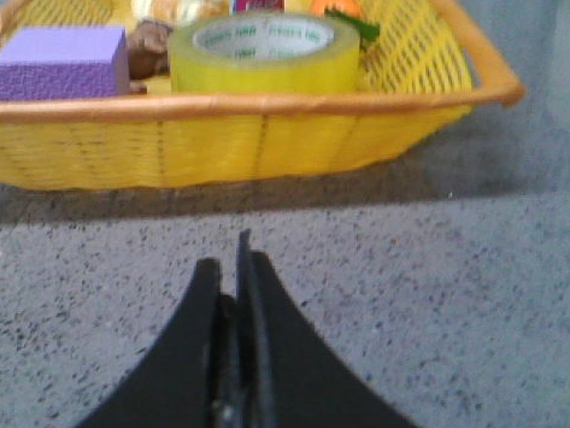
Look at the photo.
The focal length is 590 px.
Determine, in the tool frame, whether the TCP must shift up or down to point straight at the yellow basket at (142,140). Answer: Down.
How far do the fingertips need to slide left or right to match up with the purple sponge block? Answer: Left: 92 mm.
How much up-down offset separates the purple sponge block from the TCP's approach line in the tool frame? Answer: Up: 3 mm.
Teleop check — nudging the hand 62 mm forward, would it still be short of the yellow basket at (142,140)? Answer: Yes.
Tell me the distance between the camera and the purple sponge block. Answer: 294 mm.
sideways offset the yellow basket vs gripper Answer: Left: 40 mm.
